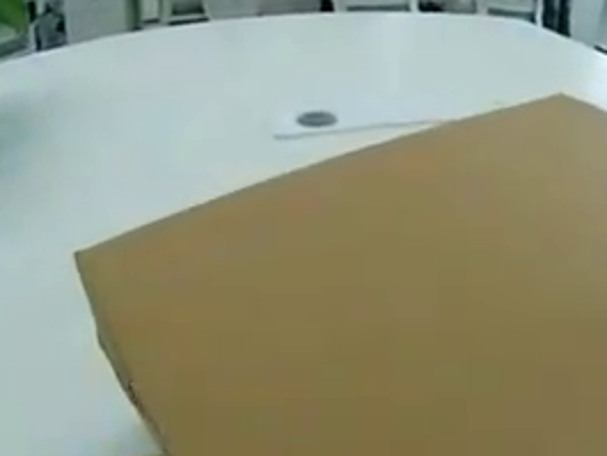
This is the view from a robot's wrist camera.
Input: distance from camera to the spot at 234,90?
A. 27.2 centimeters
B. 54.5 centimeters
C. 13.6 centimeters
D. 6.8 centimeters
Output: B. 54.5 centimeters
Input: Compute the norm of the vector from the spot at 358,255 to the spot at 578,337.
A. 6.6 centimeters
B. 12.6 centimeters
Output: A. 6.6 centimeters
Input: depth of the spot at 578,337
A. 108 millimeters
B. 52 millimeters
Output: A. 108 millimeters
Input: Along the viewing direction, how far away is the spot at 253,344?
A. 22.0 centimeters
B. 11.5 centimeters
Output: B. 11.5 centimeters
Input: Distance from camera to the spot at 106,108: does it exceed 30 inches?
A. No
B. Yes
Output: A. No
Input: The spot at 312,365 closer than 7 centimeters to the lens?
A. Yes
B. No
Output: B. No
